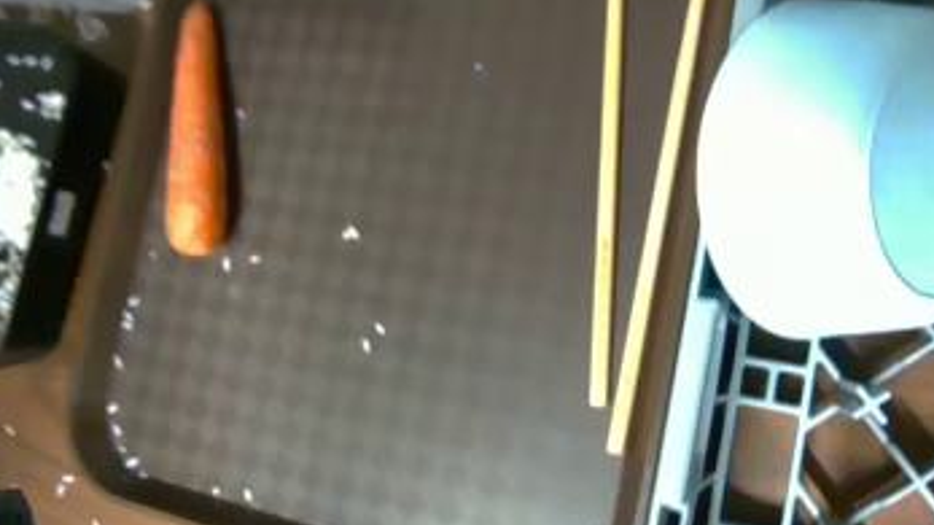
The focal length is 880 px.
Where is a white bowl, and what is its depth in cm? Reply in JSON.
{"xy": [857, 127], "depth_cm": 24.6}
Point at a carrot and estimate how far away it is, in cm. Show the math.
Position in the image: (195, 127)
Opposite edges: (197, 1), (197, 254)
Size in pixels = 254 - 1 = 253 px
Physical size ~ 13.5 cm
Distance from the camera = focal length * physical size / size in pixels = 880 * 13.5 / 253 = 47.0 cm
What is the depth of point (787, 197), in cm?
25.6
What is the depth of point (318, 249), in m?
0.429
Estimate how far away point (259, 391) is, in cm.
42.8
